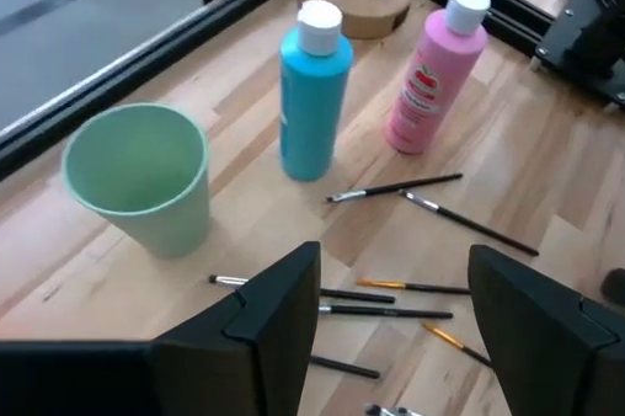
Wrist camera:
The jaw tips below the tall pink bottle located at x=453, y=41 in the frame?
yes
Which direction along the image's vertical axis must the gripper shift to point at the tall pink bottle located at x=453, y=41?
up
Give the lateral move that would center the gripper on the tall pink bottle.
right 6cm
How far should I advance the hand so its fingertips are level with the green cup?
18cm
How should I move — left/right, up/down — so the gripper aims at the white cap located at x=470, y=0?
right 7cm; up 9cm
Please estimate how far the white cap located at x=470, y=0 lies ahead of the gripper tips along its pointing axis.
21cm
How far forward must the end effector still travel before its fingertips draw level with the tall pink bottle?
22cm
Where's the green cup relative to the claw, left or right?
left
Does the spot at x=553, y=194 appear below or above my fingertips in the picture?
above
